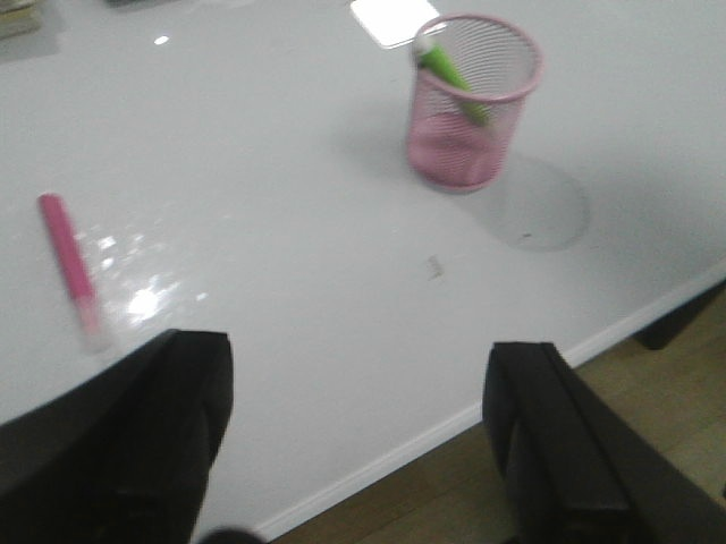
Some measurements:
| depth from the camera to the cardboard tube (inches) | Not in the image |
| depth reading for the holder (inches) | 13.7 |
